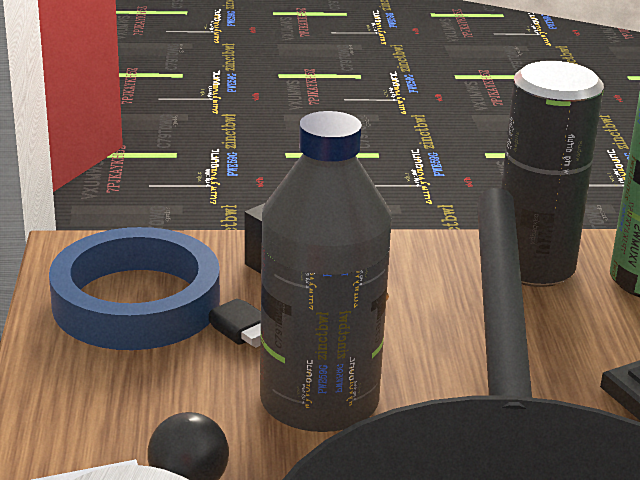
<question>Give the depth of the can near [551, 165] relative to the camera.</question>
<answer>770 mm</answer>
<question>Is the plug near [237, 322] more than 400 mm from where the picture was taken?</question>
<answer>yes</answer>
<question>Is the ball near [189, 447] more than 1300 mm from where the picture was taken?</question>
<answer>no</answer>
<question>Is pixel [538, 402] in excess of 820 mm from the lens?</question>
<answer>no</answer>
<question>Compare pixel [14, 155] with pixel [548, 166]: which one is closer to the camera?</question>
<answer>pixel [548, 166]</answer>
